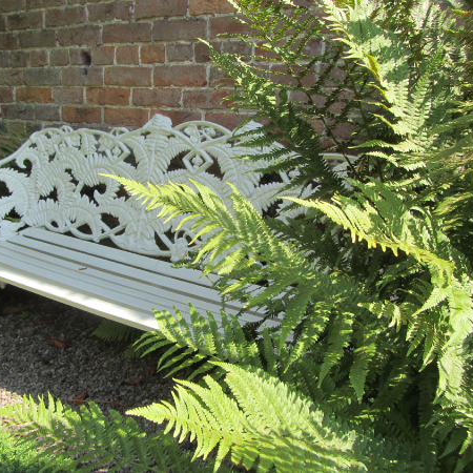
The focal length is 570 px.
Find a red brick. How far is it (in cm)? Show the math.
Location: (180, 76)
Edges: (153, 75), (205, 76)
Size in the image = sqrt((205 - 153)^2 + (76 - 75)^2) = 52 px
Real size: about 23.3 cm
Depth = focal length * real size / size in the image = 570 * 23.3 / 52 = 255.4 cm
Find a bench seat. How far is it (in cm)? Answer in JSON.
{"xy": [89, 275], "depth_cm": 222.2}
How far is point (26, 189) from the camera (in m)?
2.72
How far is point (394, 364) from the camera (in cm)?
119.1
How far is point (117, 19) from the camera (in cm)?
271.3
